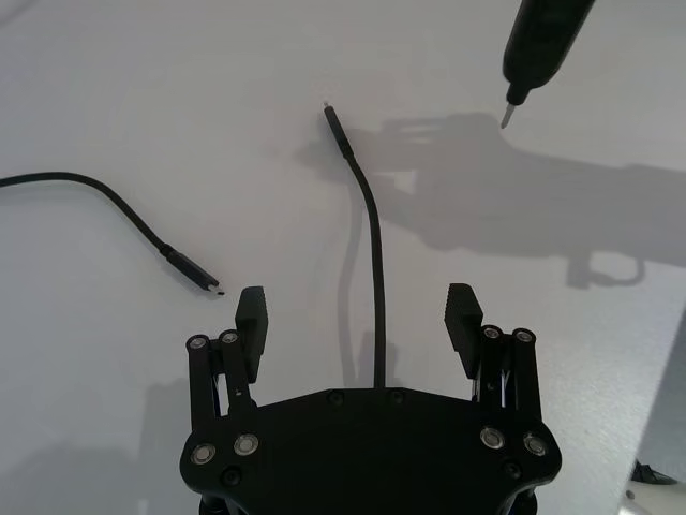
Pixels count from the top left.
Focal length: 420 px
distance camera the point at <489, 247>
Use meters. 0.250 meters
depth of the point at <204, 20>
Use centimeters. 32.2 centimeters
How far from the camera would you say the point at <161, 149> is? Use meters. 0.256 meters
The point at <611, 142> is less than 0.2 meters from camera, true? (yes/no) no
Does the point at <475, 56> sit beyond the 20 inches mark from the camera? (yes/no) no
